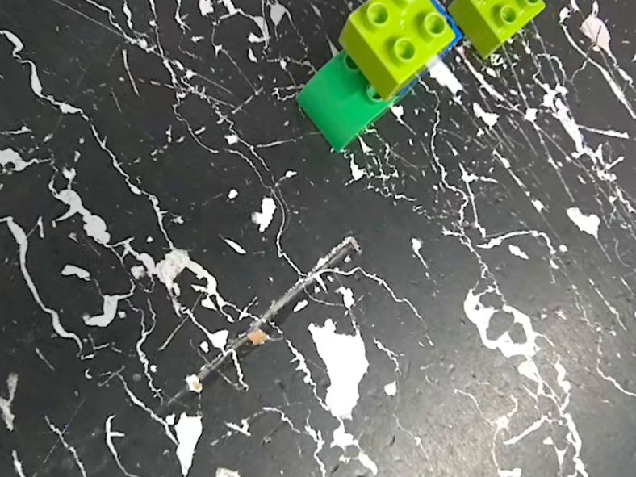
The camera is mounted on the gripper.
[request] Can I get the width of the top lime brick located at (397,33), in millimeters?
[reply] About 36 millimeters.
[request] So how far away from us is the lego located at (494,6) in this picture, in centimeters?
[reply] Looks like 23.8 centimeters.
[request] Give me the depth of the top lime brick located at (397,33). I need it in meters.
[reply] Maybe 0.208 meters.
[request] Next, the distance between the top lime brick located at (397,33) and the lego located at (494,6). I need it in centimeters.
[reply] About 6.0 centimeters.
